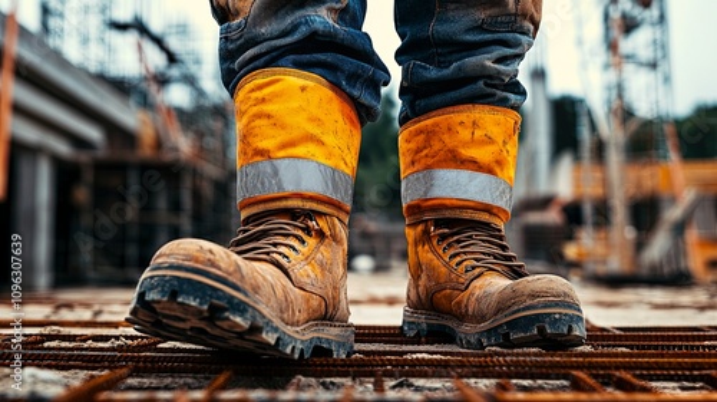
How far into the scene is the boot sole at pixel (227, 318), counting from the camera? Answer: roughly 1002 mm
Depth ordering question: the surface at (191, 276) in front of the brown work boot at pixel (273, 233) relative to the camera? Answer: yes
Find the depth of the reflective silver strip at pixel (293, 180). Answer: roughly 1198 mm
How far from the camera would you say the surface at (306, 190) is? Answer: roughly 1203 mm
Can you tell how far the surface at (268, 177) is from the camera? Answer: roughly 1202 mm
